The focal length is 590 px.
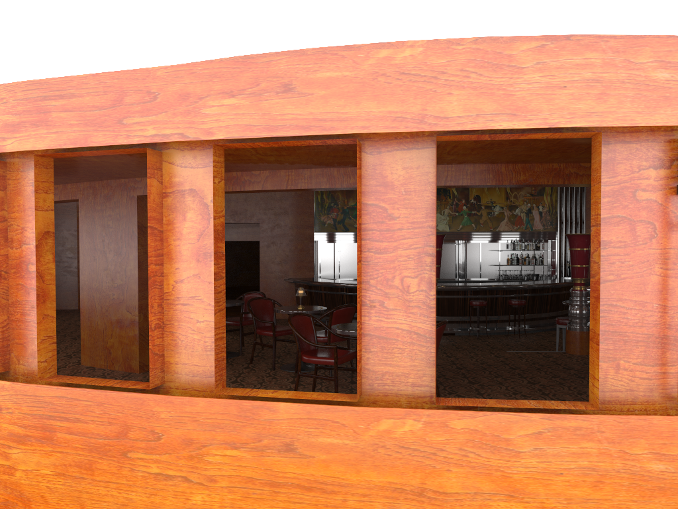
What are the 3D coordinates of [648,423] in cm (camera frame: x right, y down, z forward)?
(158, 82, 299)

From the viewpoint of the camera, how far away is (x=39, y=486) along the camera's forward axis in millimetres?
3707

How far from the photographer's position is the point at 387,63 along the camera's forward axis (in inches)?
122

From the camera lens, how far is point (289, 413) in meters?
3.25

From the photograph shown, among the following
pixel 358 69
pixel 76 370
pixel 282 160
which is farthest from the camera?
pixel 76 370

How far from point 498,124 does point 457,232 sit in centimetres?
1231

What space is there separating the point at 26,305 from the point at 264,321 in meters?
3.29

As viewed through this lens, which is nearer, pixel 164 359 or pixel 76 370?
pixel 164 359

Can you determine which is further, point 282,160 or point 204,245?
point 282,160

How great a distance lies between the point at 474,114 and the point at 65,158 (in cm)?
383

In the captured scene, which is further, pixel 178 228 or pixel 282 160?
pixel 282 160

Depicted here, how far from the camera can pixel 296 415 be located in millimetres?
3240

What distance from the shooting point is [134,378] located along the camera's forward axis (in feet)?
21.5

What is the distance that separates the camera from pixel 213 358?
3.57 metres

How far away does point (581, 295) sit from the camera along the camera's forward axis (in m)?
7.89

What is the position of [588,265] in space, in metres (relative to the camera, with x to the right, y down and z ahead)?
(3.36, 0.04, 7.90)

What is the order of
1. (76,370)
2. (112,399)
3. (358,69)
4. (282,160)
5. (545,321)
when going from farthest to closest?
1. (545,321)
2. (76,370)
3. (282,160)
4. (112,399)
5. (358,69)

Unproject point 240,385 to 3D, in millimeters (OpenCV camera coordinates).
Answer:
(-1038, 1295, 6200)

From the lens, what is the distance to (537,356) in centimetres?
779

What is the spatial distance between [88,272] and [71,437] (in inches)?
155

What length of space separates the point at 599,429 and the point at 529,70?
1.87 meters

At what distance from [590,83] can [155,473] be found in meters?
3.22

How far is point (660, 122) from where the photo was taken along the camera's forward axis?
9.66 feet
